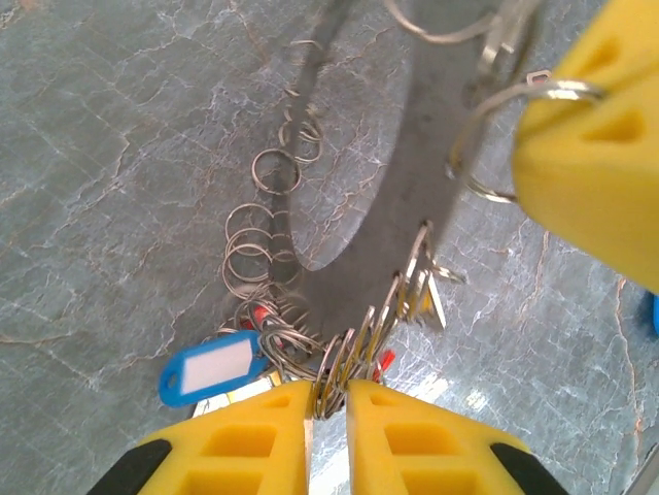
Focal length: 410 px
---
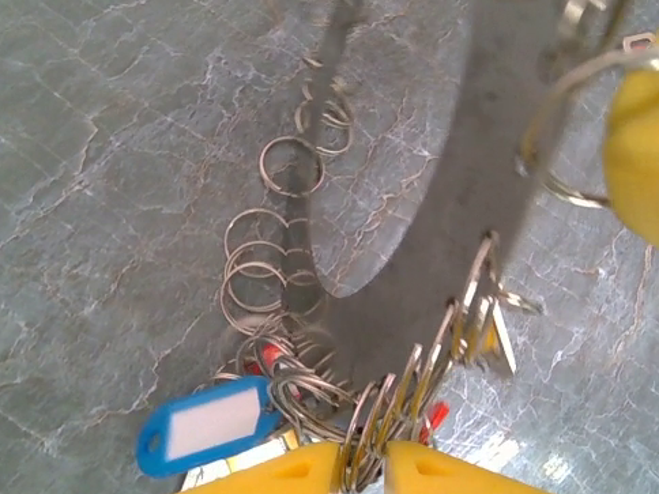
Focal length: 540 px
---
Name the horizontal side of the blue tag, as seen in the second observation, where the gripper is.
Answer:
Right.
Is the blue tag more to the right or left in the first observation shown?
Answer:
Left.
